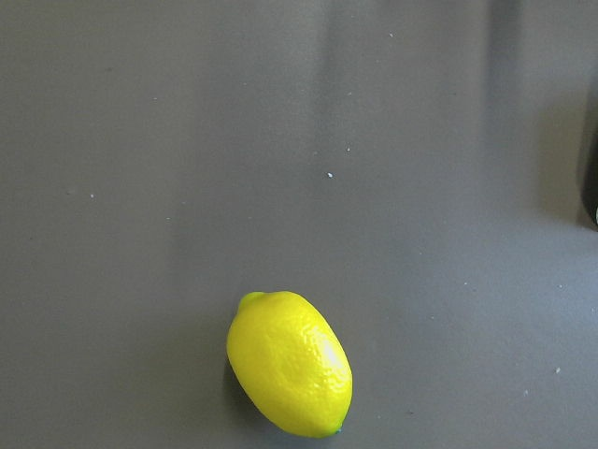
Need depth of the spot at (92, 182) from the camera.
11.9 inches.
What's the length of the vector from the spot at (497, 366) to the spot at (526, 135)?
6.6 inches.
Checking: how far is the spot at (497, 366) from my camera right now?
11.5 inches.
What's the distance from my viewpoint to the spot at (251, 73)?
12.6 inches.
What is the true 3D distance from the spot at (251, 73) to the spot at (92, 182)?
5.5 inches.
